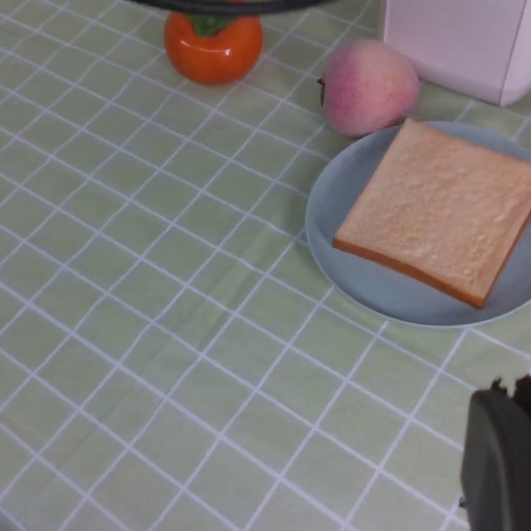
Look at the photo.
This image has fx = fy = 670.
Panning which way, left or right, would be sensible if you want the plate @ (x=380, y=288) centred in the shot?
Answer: right
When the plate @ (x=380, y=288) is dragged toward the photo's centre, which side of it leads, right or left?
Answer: left
